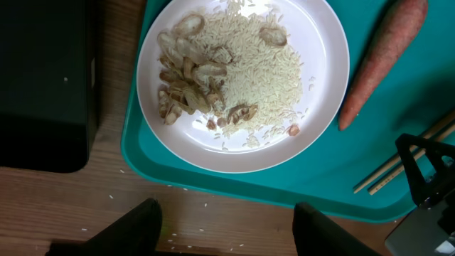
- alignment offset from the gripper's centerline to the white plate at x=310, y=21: 69 millimeters right / 68 millimeters up
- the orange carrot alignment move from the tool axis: 139 millimeters right / 67 millimeters up
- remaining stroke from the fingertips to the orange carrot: 130 millimeters
